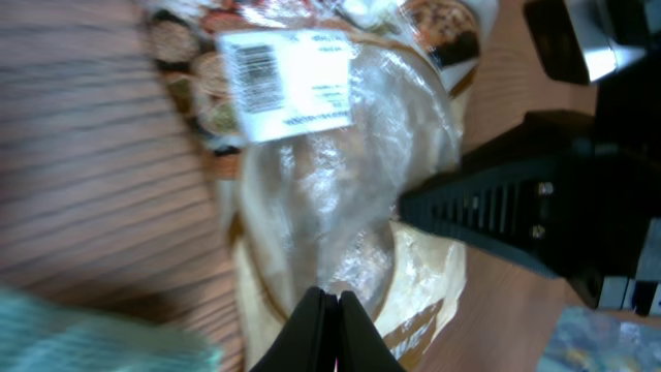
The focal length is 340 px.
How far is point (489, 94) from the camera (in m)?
0.353
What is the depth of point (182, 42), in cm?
12.3
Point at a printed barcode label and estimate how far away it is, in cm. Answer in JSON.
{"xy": [285, 65], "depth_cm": 13.1}
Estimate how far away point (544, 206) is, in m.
0.143
